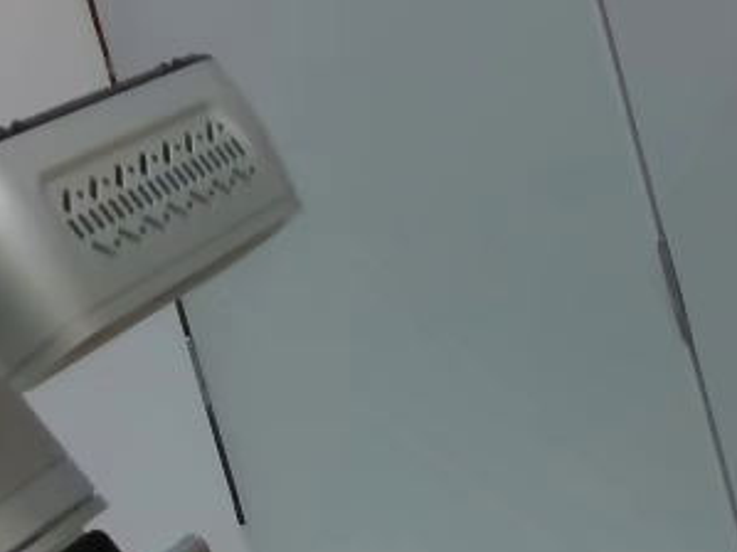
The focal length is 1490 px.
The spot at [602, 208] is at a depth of 26 in.
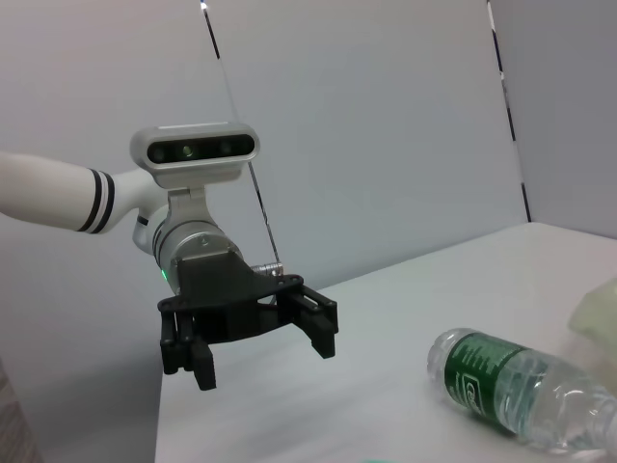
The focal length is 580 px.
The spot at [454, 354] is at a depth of 18 in.
